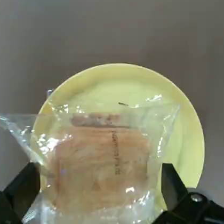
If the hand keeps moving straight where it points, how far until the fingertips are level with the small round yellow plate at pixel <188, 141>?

Estimated 3.0 inches.

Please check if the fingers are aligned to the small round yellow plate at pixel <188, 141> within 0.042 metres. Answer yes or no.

No.

